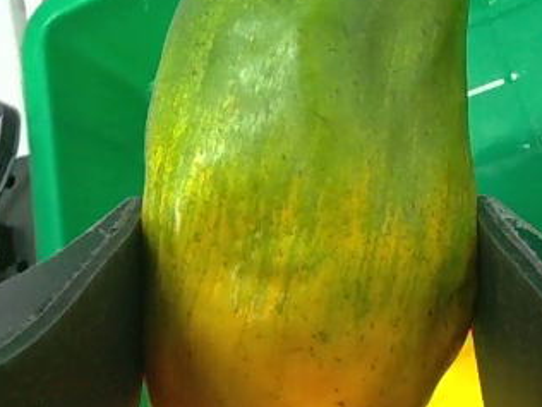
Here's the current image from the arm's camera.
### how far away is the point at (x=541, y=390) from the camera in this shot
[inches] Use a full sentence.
Relative to the camera, the point at (x=541, y=390) sits at a depth of 3.8 in.

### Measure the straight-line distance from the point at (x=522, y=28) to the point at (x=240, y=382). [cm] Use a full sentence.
The actual distance between the point at (x=522, y=28) and the point at (x=240, y=382) is close to 18.7 cm.

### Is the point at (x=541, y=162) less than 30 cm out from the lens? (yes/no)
yes

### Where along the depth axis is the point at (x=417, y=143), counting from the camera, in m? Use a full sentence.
From the viewpoint of this photo, the point at (x=417, y=143) is 0.116 m away.

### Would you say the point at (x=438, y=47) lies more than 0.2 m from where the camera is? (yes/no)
no

